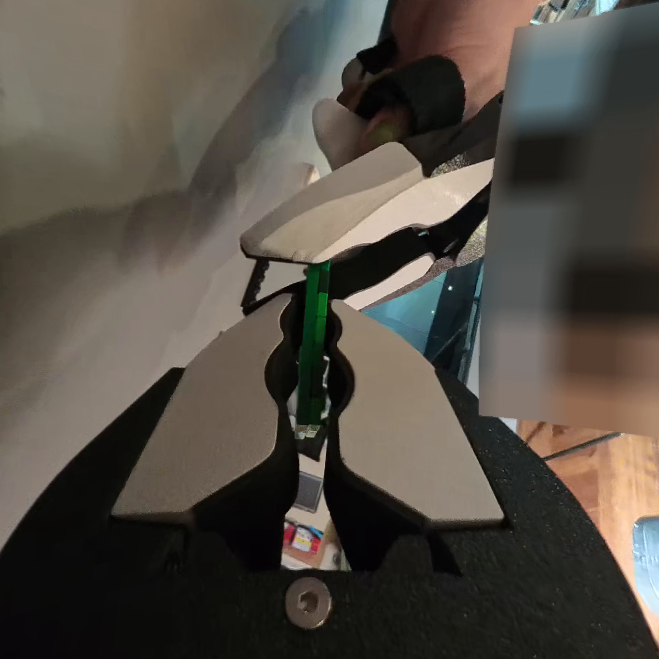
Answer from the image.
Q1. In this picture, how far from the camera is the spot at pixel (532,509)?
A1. 66 mm

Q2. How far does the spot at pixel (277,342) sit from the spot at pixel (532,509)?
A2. 65 mm

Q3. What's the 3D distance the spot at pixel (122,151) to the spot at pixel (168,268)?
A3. 45 mm

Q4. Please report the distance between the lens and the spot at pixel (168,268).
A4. 125 mm

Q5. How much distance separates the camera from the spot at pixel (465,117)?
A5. 151 mm

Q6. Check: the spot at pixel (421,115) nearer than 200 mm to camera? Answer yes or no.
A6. yes

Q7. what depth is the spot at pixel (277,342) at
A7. 102 mm

